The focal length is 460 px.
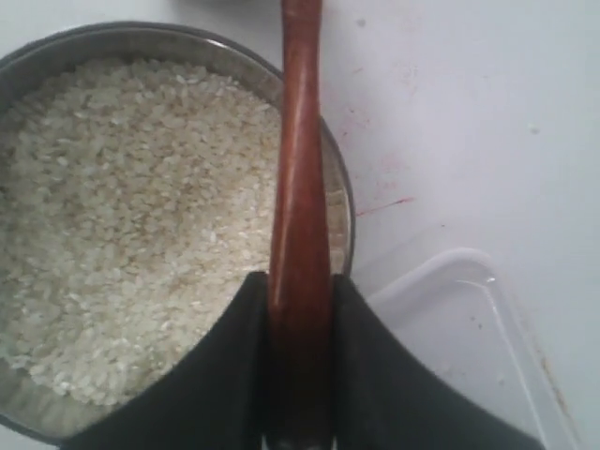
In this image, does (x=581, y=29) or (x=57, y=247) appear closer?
(x=57, y=247)

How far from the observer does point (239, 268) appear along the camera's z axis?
17.8cm

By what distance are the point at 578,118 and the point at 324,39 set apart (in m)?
0.156

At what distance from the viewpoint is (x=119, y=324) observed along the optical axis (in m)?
0.168

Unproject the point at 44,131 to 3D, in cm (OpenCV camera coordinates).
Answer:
(-8.7, -2.5, 15.9)

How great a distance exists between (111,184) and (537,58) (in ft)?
0.775

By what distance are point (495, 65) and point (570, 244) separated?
0.111 m

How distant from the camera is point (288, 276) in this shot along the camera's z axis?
0.316 feet

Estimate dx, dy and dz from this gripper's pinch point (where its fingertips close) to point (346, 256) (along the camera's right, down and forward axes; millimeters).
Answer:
(19, -12, 57)

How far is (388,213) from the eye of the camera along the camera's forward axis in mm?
240

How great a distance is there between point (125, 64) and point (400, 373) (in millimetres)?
139

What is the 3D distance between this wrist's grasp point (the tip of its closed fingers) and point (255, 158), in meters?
0.079

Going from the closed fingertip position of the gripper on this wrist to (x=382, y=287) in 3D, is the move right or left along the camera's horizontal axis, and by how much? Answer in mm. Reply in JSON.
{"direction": "right", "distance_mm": 44}

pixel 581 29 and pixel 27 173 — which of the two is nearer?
pixel 27 173

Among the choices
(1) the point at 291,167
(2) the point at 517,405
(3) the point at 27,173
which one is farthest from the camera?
(2) the point at 517,405

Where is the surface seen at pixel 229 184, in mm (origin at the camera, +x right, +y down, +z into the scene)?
(-27, -8, 179)

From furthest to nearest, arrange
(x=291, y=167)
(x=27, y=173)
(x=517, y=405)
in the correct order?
(x=517, y=405), (x=27, y=173), (x=291, y=167)

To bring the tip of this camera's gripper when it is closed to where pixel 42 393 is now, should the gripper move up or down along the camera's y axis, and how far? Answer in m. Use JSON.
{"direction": "down", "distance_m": 0.031}

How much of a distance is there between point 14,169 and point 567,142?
0.899 feet

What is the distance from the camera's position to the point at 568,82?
0.880 feet

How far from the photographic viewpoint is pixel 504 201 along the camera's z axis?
25.7cm

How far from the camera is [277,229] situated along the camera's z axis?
9.8 cm

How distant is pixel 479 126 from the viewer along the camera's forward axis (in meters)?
0.254

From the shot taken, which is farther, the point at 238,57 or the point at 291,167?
the point at 238,57

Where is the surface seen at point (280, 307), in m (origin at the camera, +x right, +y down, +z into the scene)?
(-0.004, 0.022, 0.097)

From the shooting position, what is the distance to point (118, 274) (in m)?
0.169

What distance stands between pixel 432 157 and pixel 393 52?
2.31 inches
